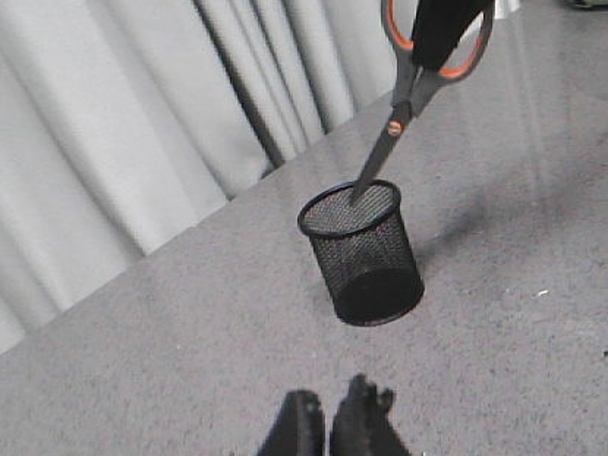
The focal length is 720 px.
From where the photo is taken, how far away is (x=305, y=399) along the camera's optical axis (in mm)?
110

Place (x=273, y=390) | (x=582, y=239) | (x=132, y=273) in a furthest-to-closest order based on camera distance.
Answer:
(x=132, y=273)
(x=582, y=239)
(x=273, y=390)

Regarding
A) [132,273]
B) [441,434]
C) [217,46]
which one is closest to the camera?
[441,434]

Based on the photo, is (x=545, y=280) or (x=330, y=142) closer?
(x=545, y=280)

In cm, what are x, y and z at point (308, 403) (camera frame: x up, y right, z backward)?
(-2.7, 0.1, -10.9)

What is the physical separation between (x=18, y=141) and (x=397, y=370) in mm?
441

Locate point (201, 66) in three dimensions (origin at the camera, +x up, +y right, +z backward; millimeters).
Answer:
(197, -125, -891)

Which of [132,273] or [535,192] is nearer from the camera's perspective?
[535,192]

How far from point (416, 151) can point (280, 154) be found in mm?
207

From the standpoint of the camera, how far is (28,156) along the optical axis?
74.1 cm

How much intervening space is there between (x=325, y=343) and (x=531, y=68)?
0.581 metres

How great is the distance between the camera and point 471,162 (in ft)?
2.671

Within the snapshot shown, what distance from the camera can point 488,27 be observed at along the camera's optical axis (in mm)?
469

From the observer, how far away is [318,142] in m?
1.004

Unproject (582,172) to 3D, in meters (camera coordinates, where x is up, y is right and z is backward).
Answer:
(0.056, 0.281, -0.722)

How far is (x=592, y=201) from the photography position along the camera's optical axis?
26.43 inches

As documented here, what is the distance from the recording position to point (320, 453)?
0.091m

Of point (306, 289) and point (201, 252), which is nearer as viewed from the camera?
point (306, 289)

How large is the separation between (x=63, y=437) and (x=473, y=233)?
16.06 inches

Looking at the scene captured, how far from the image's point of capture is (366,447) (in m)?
0.091

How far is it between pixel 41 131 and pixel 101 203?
0.360ft

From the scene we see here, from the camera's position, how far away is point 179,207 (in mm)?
869

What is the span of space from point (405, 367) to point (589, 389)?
13.7 cm
